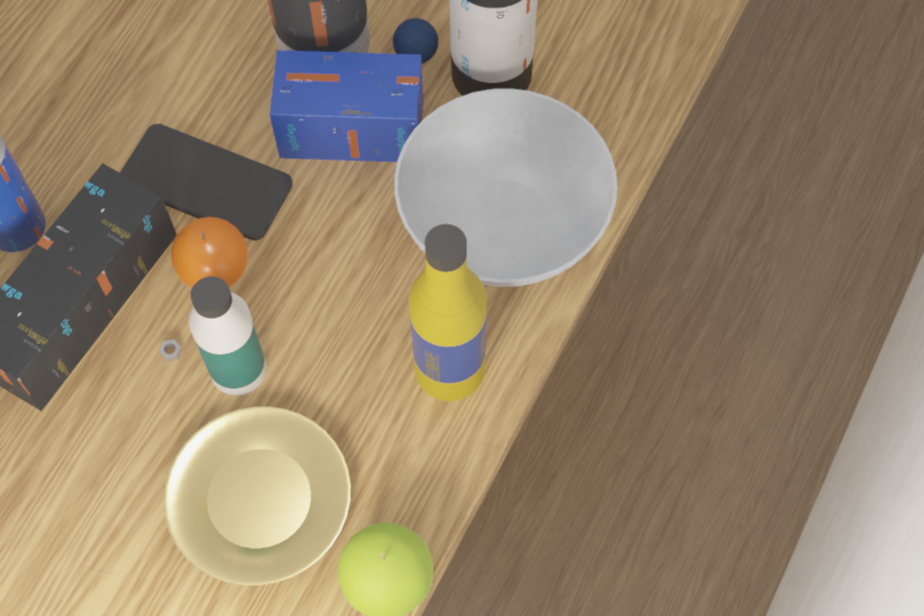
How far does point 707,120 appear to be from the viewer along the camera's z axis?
212.6 cm

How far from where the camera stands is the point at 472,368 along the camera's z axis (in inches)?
46.42

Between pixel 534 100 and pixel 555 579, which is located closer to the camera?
pixel 534 100

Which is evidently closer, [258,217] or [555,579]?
[258,217]

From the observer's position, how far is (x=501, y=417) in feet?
4.008

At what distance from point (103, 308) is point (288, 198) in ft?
0.634

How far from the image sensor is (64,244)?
1.210 m

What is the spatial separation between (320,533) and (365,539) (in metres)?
0.067

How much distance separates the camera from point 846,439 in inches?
72.89

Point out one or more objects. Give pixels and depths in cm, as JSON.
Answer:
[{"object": "box", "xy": [345, 104], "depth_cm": 126.6}, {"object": "bottle", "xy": [226, 337], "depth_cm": 113.3}]

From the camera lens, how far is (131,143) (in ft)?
4.385

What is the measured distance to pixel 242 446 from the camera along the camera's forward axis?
120.5cm

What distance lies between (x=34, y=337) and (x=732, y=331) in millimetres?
1078

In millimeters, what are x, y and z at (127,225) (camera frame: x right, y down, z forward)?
(-280, -69, 1218)

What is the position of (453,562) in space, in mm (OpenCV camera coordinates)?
(-10, 323, 1849)

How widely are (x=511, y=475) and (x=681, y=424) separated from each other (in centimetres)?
23.7

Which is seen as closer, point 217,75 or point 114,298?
point 114,298

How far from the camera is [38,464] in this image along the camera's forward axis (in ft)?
3.957
